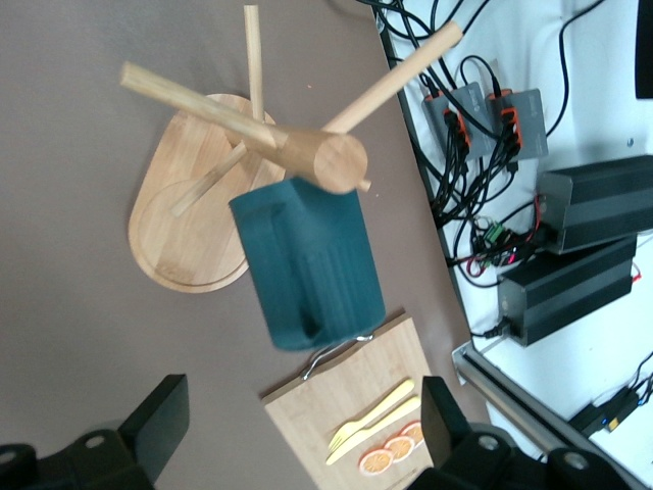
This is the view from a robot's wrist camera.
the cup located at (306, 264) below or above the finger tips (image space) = above
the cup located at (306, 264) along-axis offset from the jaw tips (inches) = 2.1
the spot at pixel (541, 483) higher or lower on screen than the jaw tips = lower
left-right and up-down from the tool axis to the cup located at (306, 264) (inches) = 0.1 left and 1.9 up
